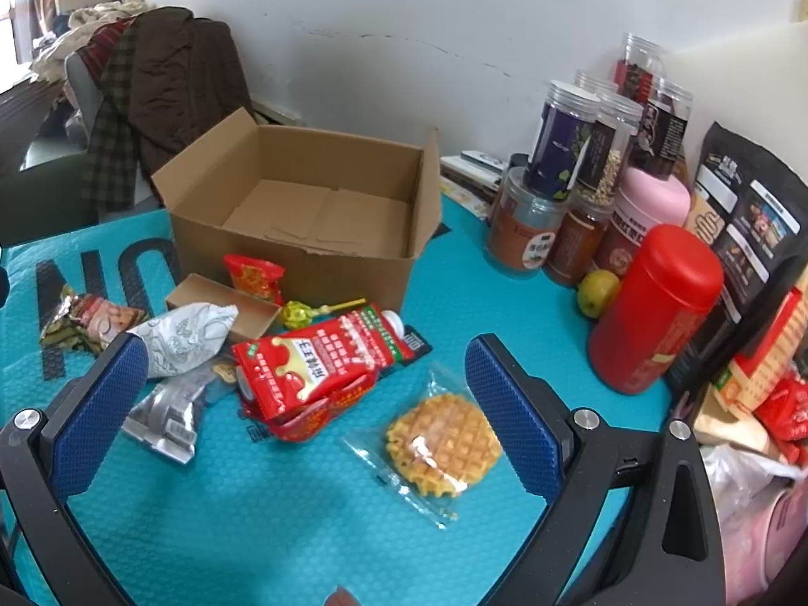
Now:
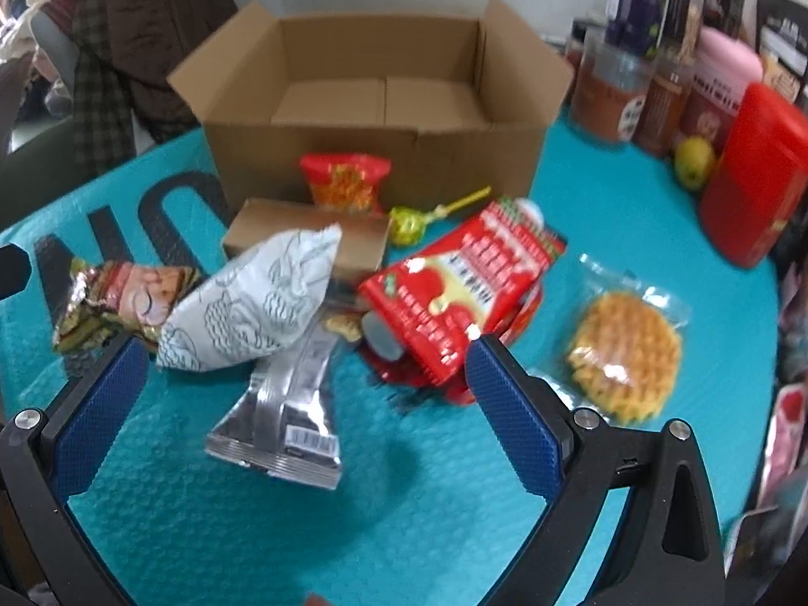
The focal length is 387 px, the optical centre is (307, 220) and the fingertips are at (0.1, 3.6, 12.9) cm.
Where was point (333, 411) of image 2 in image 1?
[202, 421]
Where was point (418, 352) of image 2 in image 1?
[260, 399]
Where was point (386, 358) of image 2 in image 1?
[247, 399]
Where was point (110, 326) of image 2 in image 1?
[80, 336]
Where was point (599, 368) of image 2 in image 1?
[406, 445]
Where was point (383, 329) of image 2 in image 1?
[243, 378]
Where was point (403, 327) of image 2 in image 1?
[253, 379]
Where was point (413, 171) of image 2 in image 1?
[306, 277]
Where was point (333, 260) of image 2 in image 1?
[229, 327]
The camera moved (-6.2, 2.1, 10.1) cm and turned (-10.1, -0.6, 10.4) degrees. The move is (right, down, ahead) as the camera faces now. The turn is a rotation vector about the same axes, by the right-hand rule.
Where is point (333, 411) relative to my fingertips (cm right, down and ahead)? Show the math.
Match in image 1: (202, 421)
Lens distortion: too large to triangulate
Estimated depth ≈ 15.8 cm
Right of the camera ≈ 1.2 cm
Down from the camera ≈ 8.5 cm
From the fingertips = (right, down, depth) − fingertips = (1.2, 8.5, 15.8) − (0.1, 3.6, 12.9) = (1.1, 4.9, 2.9) cm
If I closed now, would that point be between the fingertips? no
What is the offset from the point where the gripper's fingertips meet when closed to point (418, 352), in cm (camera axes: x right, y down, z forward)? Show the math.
Match in image 1: (260, 399)
Lens distortion: too large to triangulate
Estimated depth ≈ 15.9 cm
Right of the camera ≈ 4.9 cm
Down from the camera ≈ 5.8 cm
From the fingertips = (right, down, depth) − fingertips = (4.9, 5.8, 15.9) − (0.1, 3.6, 12.9) = (4.8, 2.2, 3.0) cm
If I closed now, would that point be between the fingertips? no
